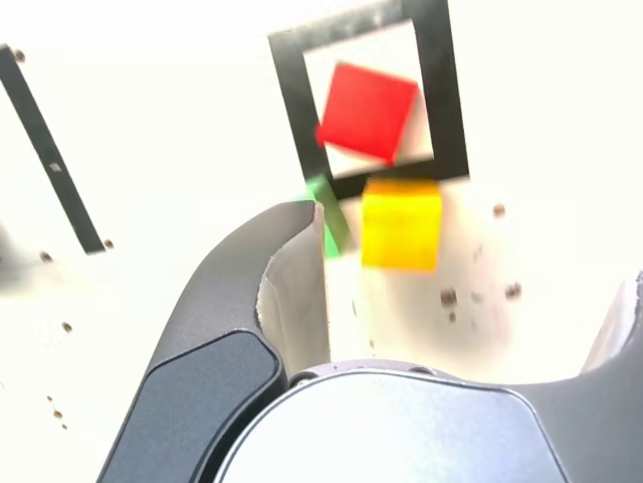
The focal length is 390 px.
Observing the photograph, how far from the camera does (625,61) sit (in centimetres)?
19.3

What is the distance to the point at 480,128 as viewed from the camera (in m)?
0.22

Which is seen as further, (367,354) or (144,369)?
(144,369)

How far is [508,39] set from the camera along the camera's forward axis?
19.9cm

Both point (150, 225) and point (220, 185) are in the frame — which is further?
point (150, 225)

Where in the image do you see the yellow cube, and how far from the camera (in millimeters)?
(402,222), 204 millimeters

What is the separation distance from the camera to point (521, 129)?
0.21m

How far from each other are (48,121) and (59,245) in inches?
3.80

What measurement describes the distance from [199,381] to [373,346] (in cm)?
23.3

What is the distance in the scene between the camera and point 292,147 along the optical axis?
24.2 cm

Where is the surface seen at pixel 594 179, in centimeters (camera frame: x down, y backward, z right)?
(-3.4, -21.5, 15.3)

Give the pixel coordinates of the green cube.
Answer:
(329,216)

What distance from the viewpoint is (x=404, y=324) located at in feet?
0.90

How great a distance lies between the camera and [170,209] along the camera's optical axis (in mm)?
276

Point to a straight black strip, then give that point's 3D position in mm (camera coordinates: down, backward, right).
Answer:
(44, 152), at (-64, -279, -197)

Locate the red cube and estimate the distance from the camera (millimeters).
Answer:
(368, 111), 188 millimeters

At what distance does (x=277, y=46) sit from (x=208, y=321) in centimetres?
19.2

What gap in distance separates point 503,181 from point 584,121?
0.05 meters

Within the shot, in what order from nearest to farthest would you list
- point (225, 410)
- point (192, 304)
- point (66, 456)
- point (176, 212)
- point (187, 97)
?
point (225, 410) → point (192, 304) → point (187, 97) → point (176, 212) → point (66, 456)

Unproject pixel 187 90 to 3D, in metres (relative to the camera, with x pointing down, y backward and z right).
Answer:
(-0.094, -0.242, -0.081)

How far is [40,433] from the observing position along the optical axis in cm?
40.9
